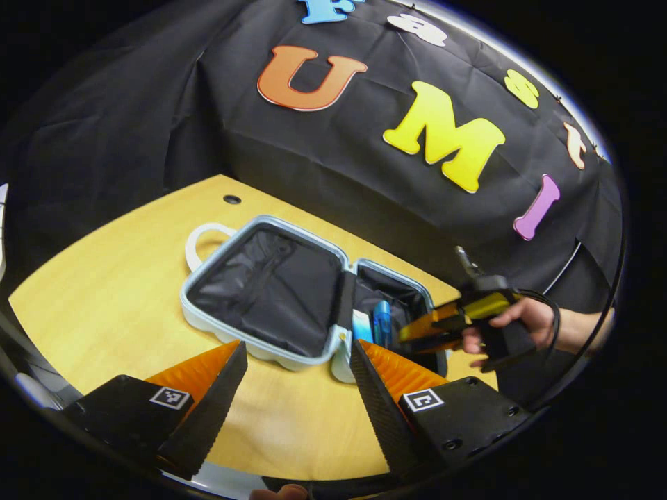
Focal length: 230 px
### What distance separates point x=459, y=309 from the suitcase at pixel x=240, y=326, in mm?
Approx. 284 mm

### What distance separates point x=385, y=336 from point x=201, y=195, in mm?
Approx. 575 mm

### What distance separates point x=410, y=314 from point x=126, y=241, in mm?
Approx. 618 mm

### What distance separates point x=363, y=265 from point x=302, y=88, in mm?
Approx. 596 mm

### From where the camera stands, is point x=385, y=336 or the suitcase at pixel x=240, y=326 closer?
The suitcase at pixel x=240, y=326

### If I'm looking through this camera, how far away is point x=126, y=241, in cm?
Approx. 25.5 cm

